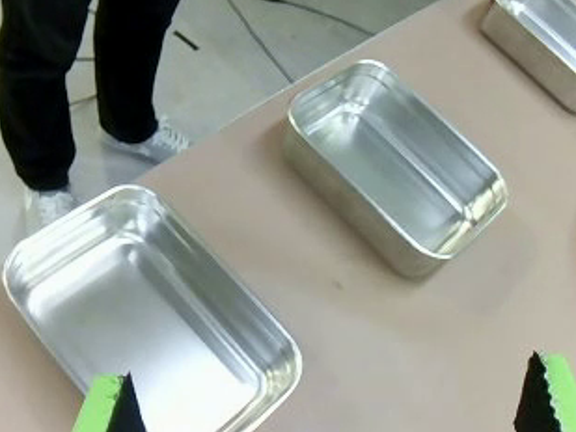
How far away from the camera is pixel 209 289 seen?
0.464m

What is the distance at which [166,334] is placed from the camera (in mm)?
469

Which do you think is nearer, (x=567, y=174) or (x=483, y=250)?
(x=483, y=250)

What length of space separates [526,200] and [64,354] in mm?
454

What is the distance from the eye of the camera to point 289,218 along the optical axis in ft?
1.811

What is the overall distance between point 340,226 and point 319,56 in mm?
1448

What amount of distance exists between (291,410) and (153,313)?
0.394ft

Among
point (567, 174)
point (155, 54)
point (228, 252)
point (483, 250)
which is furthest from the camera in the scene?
point (155, 54)

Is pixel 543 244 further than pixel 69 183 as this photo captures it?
No

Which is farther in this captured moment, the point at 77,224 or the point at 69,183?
the point at 69,183

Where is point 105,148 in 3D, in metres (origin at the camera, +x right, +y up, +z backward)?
(-0.433, 0.161, -1.560)

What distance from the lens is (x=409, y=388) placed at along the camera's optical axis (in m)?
0.504

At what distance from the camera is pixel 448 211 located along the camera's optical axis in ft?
1.968

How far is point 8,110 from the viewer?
1.197m

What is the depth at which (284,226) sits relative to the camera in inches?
21.56

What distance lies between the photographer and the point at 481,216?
0.572 m

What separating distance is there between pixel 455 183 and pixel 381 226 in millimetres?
117

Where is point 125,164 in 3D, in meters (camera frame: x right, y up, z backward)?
(-0.379, 0.119, -1.550)

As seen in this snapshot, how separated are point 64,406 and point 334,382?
0.195m

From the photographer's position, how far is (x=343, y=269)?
1.783ft

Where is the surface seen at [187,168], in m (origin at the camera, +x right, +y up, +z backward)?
(-0.082, 0.039, -0.546)

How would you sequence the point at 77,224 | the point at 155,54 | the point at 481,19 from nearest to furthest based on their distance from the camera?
the point at 77,224 < the point at 481,19 < the point at 155,54

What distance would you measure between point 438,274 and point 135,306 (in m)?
0.256
